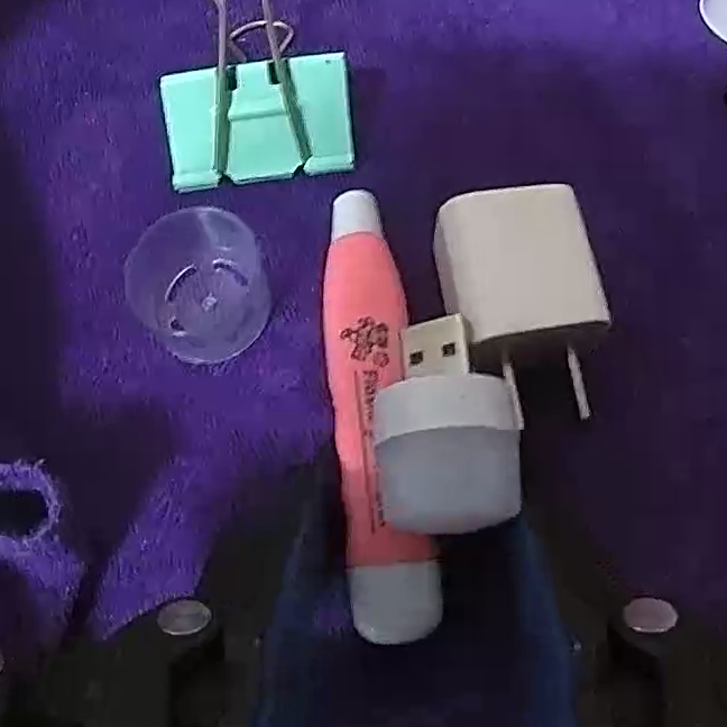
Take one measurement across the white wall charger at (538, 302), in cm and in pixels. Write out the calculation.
Actual span ~ 2.5 cm
Endpoints: (465, 321), (601, 287)
Span in the image = sqrt((601 - 465)**2 + (321 - 287)**2) = 140 px
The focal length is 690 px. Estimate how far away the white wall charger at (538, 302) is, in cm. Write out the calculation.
Depth = focal length * actual span / span in the image = 690 * 2.5 / 140 = 12.3 cm
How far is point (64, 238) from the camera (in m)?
0.144
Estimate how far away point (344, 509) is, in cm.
11.7
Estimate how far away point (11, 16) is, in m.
0.148
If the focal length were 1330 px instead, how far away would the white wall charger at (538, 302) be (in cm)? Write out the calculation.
Depth = focal length * actual span / span in the image = 1330 * 2.5 / 140 = 23.8 cm
